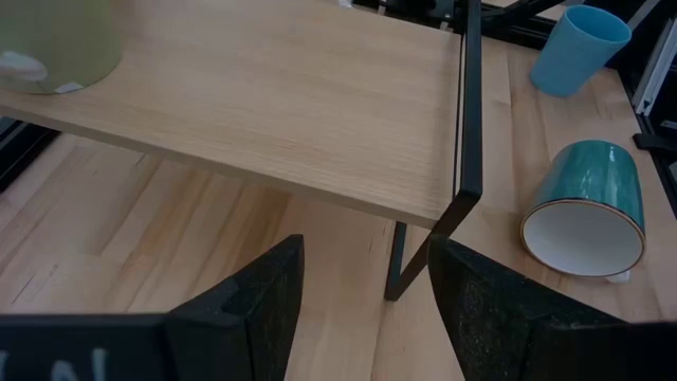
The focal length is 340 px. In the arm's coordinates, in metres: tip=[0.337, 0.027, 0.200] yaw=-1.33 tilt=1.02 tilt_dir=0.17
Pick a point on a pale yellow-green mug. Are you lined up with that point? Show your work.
Pale yellow-green mug: at (59, 37)
Where the gripper would land if it went straight down: (322, 377)
Offset right in the image ≈ -0.165 m
Offset up in the image ≈ 0.129 m
Image right, in the arm's axes = (cos(yaw), sin(yaw)) = (cos(-1.33), sin(-1.33)) = (0.238, -0.971)
Image up, in the arm's axes = (-sin(yaw), cos(yaw)) = (0.971, 0.238)
Move = offset right * image right + offset up * image up = -0.165 * (0.238, -0.971) + 0.129 * (0.971, 0.238) = (0.086, 0.191) m
Target = tip + move = (0.337, 0.027) + (0.086, 0.191) = (0.423, 0.218) m
Length of the move = sqrt(0.086^2 + 0.191^2) = 0.209 m
Lined up (within 0.02 m)? 0.209 >= 0.02, so no
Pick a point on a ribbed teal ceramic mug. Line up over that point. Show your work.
Ribbed teal ceramic mug: at (584, 218)
Where the gripper would land if it went straight down: (322, 377)
Offset right in the image ≈ 0.224 m
Offset up in the image ≈ 0.118 m
Image right, in the arm's axes = (cos(yaw), sin(yaw)) = (cos(-1.33), sin(-1.33)) = (0.238, -0.971)
Image up, in the arm's axes = (-sin(yaw), cos(yaw)) = (0.971, 0.238)
Move = offset right * image right + offset up * image up = 0.224 * (0.238, -0.971) + 0.118 * (0.971, 0.238) = (0.168, -0.189) m
Target = tip + move = (0.337, 0.027) + (0.168, -0.189) = (0.505, -0.162) m
Length of the move = sqrt(0.168^2 + (-0.189)^2) = 0.253 m
Lined up already (within 0.02 m)? 0.253 >= 0.02, so no
